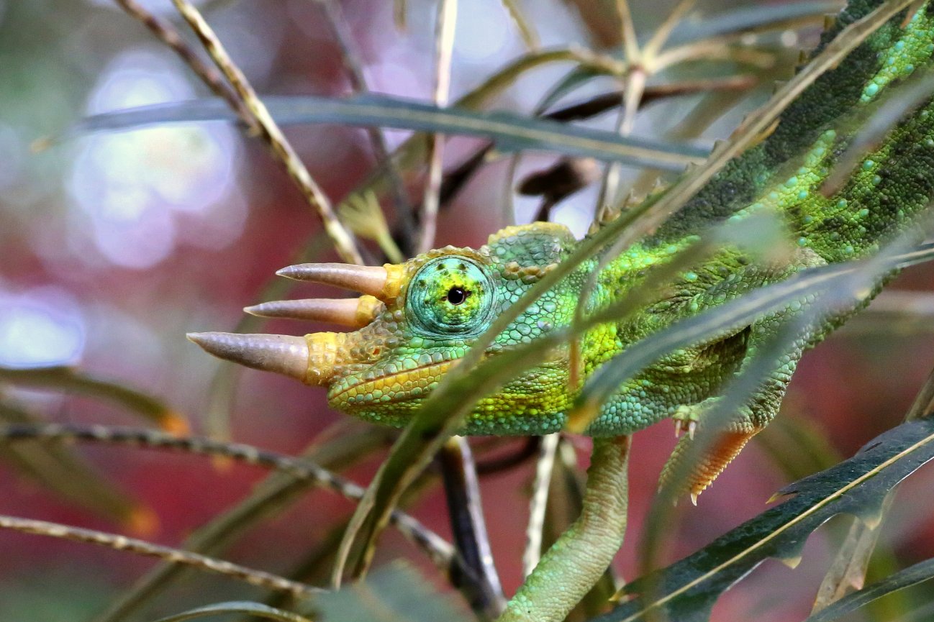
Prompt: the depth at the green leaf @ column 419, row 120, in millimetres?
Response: about 166 mm

